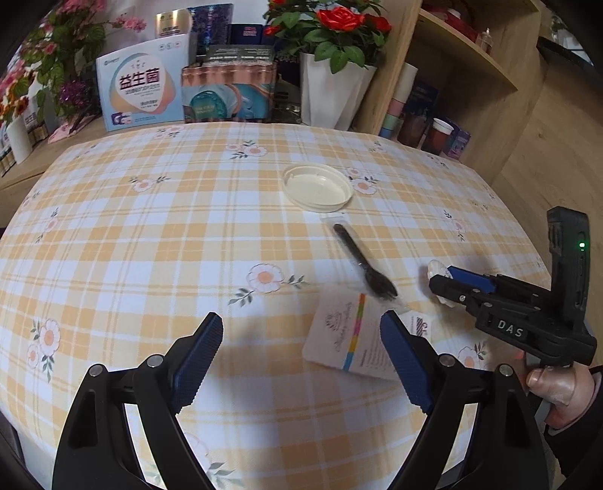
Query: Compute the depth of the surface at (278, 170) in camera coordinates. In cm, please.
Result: 30.8 centimetres
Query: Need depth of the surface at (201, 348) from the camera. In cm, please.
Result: 8.2 centimetres
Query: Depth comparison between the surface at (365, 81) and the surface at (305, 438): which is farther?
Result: the surface at (365, 81)
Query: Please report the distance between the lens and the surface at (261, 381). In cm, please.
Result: 14.5 centimetres
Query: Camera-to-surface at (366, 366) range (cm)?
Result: 15.4 centimetres
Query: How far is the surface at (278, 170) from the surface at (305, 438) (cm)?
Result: 30.7 centimetres
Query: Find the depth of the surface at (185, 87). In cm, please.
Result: 34.7 centimetres
